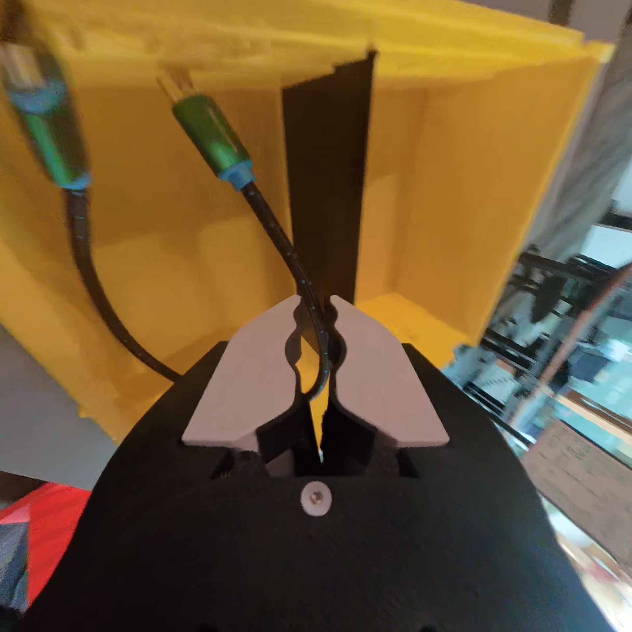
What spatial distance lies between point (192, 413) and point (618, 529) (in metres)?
1.330

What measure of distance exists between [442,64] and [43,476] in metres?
0.363

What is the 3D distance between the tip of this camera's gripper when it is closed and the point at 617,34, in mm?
537

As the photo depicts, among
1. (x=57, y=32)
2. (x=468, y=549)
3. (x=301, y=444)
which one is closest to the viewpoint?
(x=468, y=549)

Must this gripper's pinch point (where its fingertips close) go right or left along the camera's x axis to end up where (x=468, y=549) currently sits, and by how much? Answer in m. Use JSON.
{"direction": "right", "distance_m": 0.025}

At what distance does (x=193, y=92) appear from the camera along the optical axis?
0.090 m

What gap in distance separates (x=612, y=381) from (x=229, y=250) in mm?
6112

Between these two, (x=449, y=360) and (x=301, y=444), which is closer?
(x=301, y=444)

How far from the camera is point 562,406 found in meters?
4.221

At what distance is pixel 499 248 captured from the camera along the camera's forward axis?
0.211m

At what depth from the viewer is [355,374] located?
0.268 ft

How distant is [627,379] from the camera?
3.932 metres

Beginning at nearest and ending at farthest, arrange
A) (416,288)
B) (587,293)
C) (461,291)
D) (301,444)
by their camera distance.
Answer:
1. (301,444)
2. (461,291)
3. (416,288)
4. (587,293)

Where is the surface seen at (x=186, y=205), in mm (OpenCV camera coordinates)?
(-76, -65, 155)

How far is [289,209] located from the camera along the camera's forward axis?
0.621ft

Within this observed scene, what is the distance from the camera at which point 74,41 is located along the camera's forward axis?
6.9cm

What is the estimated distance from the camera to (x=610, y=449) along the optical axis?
4213 mm

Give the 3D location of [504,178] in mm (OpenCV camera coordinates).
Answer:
(136, -99, 191)

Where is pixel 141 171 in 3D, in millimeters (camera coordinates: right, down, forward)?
(-90, -74, 136)

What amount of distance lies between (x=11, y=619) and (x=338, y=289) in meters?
0.639

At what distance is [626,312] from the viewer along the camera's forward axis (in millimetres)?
2150

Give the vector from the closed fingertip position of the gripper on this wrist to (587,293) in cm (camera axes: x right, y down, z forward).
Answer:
(201.7, -15.7, 182.5)

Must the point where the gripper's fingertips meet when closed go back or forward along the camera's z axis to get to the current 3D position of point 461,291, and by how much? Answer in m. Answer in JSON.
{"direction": "forward", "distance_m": 0.106}

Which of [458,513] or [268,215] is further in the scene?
[268,215]

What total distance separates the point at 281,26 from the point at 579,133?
0.560 meters

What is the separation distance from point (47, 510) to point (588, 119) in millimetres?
3759

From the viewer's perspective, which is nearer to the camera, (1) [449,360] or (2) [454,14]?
(2) [454,14]
